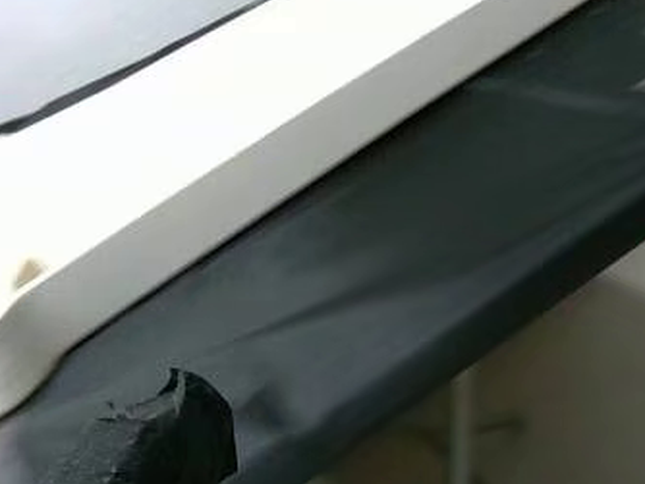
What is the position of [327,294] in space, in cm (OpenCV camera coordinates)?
(0.2, 2.3, 34.4)

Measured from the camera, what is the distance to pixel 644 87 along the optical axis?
386 millimetres

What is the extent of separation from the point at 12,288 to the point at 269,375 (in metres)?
0.157

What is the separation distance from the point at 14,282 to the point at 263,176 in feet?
0.434

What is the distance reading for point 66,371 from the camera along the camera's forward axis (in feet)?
1.270

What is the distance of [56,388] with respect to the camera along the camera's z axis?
1.228 feet

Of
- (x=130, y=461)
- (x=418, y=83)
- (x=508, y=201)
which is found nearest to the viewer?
(x=130, y=461)

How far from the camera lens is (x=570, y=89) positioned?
425mm

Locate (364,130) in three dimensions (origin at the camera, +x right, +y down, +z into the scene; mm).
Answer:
(24, -62, 456)

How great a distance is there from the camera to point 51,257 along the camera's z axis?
41.2cm

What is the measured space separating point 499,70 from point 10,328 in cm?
31.5

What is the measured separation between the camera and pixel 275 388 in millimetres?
297

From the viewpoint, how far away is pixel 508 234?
0.320 meters

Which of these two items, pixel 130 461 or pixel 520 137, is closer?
pixel 130 461

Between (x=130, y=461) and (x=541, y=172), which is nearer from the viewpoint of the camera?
(x=130, y=461)

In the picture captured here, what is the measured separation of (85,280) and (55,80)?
71.6 centimetres

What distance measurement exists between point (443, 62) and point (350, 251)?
16.2 centimetres

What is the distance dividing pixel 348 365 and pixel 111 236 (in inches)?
6.49

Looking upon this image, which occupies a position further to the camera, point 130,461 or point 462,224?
point 462,224

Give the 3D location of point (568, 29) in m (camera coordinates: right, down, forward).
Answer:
(0.158, -0.137, 0.509)

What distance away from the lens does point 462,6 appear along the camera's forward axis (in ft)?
1.602

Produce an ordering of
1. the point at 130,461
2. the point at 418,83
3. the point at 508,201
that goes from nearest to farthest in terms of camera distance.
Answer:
1. the point at 130,461
2. the point at 508,201
3. the point at 418,83

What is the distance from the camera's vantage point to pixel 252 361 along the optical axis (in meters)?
0.321
